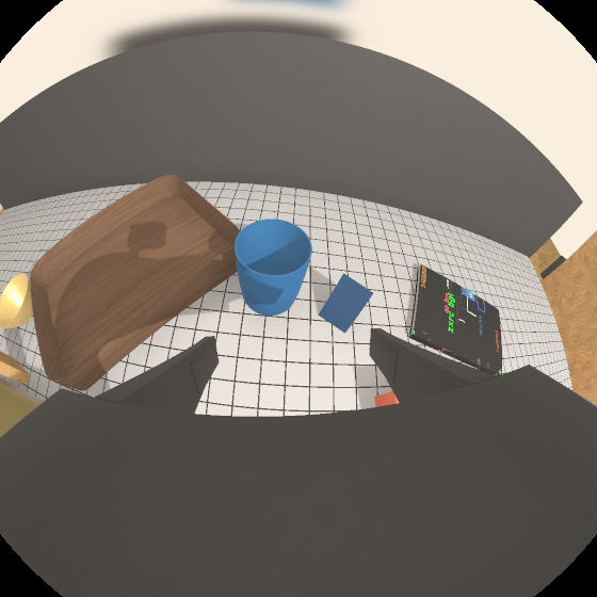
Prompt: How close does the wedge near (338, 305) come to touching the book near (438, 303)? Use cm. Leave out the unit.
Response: 8.1

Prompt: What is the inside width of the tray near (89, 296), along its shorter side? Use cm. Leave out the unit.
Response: 22.3

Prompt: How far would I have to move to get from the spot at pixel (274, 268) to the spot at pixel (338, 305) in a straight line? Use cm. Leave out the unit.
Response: 9.6

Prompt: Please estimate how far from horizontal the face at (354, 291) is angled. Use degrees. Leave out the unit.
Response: 57

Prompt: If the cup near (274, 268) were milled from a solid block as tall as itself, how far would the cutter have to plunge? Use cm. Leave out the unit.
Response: 7.8

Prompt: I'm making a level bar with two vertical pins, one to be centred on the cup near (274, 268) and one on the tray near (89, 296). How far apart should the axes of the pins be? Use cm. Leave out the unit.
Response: 21.6

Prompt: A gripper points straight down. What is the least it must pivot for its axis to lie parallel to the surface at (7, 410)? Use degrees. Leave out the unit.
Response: 90

